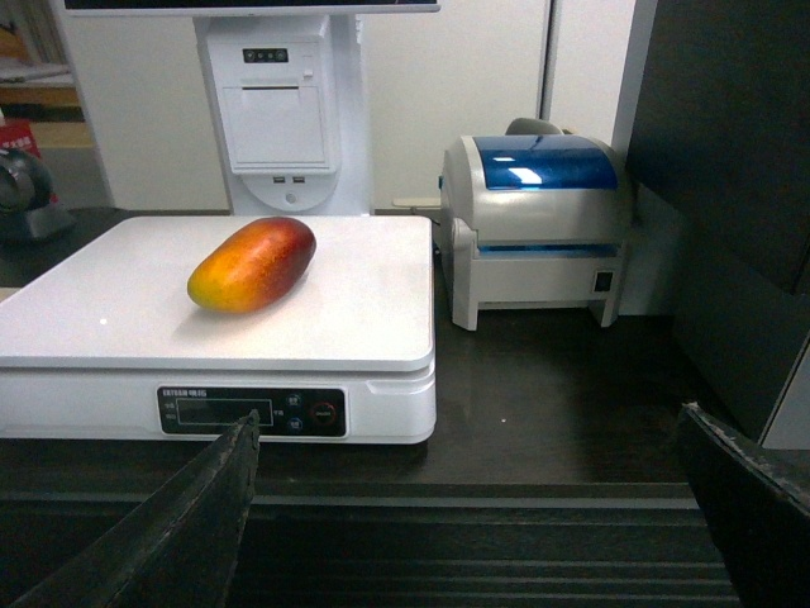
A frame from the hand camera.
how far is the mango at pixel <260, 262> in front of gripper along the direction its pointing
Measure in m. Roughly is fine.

approximately 0.27 metres

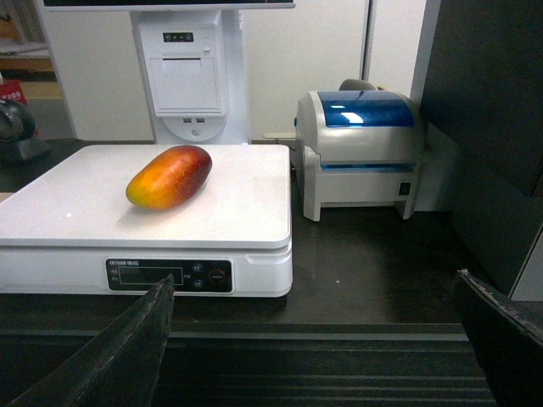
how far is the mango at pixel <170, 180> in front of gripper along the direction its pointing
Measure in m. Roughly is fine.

approximately 0.26 metres

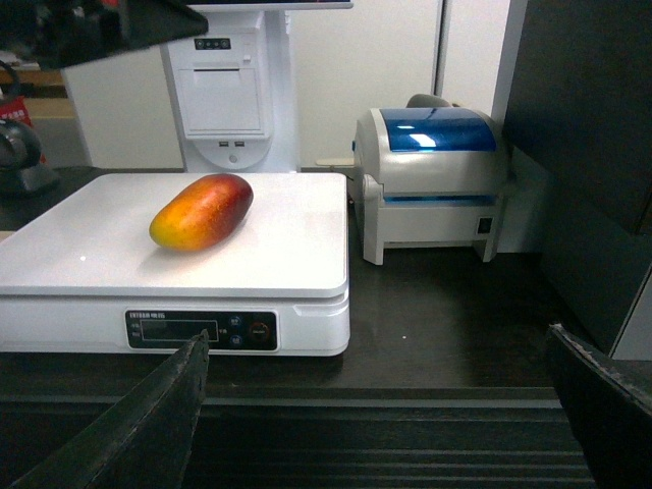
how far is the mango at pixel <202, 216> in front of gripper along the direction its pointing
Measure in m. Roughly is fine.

approximately 0.26 metres

